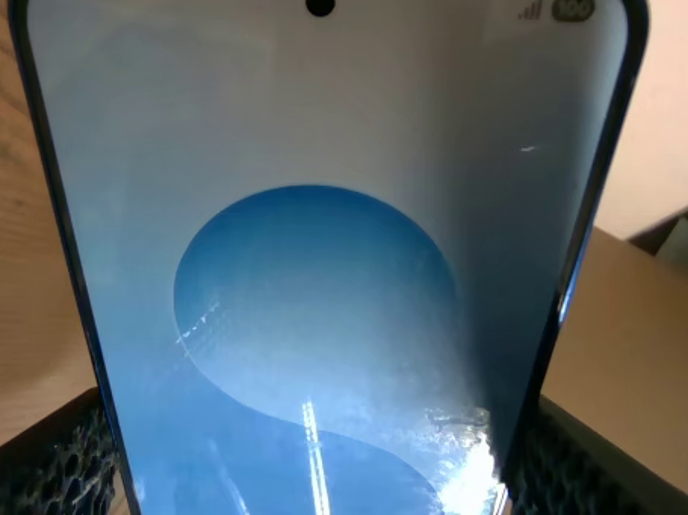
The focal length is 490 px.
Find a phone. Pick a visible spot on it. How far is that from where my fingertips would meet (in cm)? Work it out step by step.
Where the fingertips would meet: at (314, 417), depth ≈ 9.5 cm
Phone: at (327, 136), depth ≈ 6.4 cm
Ahead = object depth - fingertip depth = 6.4 - 9.5 = -3.1 cm
Right of the fingertips ≈ 0.2 cm
Down from the fingertips ≈ -4.8 cm
Straight-line distance = sqrt(ahead^2 + right^2 + down^2) = sqrt((-3.1)^2 + 0.2^2 + (-4.8)^2) = 5.7 cm
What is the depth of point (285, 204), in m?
0.069
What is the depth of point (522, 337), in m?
0.076
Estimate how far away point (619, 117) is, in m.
0.062
